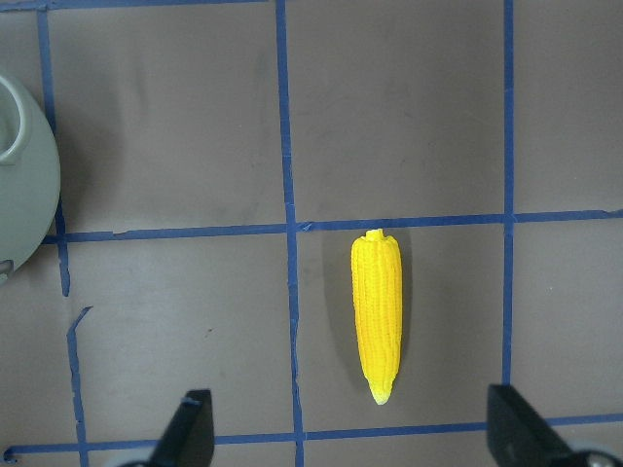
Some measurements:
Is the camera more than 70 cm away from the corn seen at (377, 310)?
nope
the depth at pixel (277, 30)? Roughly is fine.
46 cm
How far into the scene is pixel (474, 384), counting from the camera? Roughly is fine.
51 cm
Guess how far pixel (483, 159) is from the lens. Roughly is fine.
48 cm
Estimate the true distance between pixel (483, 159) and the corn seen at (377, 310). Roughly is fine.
20 cm
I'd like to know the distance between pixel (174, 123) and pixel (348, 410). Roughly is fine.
37 cm
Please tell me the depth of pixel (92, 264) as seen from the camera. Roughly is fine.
48 cm
